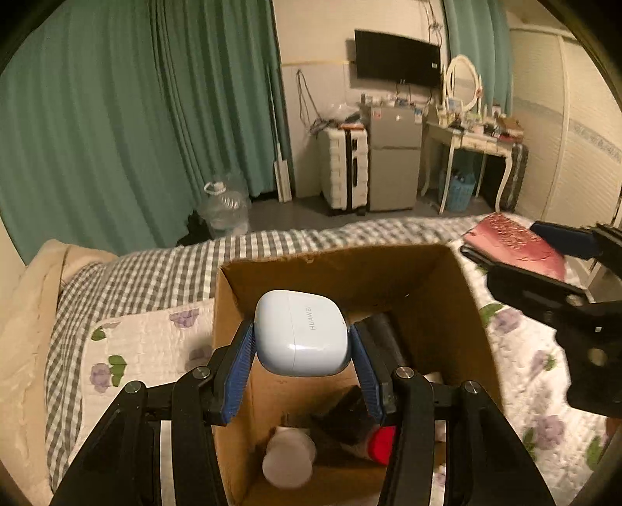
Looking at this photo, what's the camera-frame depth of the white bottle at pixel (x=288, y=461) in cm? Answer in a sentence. The z-distance from the camera to the white bottle at pixel (x=288, y=461) is 11.2 cm.
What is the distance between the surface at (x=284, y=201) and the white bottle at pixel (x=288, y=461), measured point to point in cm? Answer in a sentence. A string stretched from the surface at (x=284, y=201) to the white bottle at pixel (x=288, y=461) would measure 201.1 cm.
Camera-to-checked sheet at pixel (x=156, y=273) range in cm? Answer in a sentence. From the viewpoint of this photo, the checked sheet at pixel (x=156, y=273) is 34.5 cm away.
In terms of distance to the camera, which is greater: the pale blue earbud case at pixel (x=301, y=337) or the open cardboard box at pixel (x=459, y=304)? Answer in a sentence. From the camera's viewpoint, the farther of the pale blue earbud case at pixel (x=301, y=337) and the open cardboard box at pixel (x=459, y=304) is the open cardboard box.
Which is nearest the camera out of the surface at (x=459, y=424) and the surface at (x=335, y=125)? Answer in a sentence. Measured from the camera, the closer of the surface at (x=459, y=424) and the surface at (x=335, y=125) is the surface at (x=459, y=424).
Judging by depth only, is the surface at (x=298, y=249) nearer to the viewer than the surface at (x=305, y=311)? No.
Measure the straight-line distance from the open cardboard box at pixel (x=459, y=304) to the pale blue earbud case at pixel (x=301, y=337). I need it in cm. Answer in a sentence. The pale blue earbud case at pixel (x=301, y=337) lies at a distance from the open cardboard box at pixel (x=459, y=304) of about 17.3 cm.
